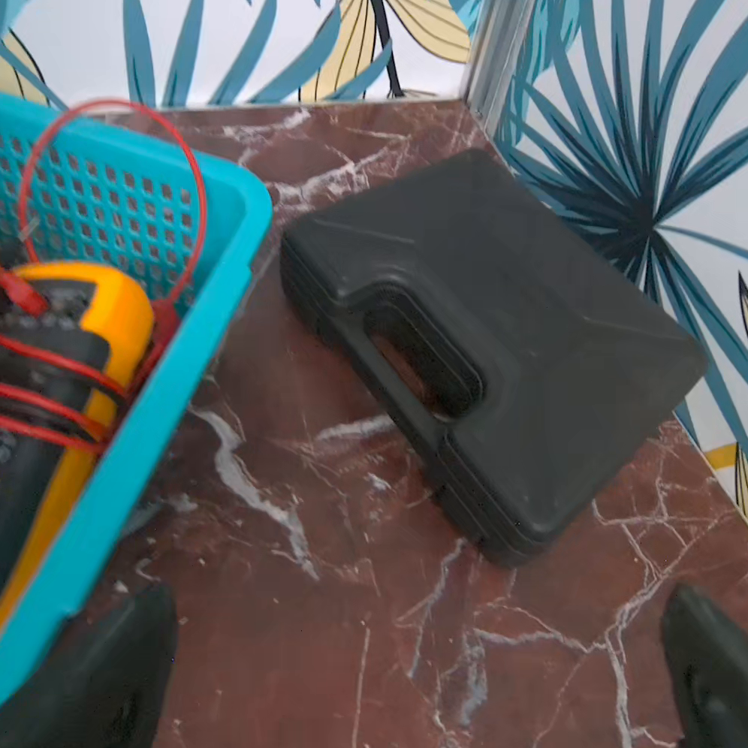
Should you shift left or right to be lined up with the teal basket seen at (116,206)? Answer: left
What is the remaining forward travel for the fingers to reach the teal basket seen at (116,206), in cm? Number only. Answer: 22.4
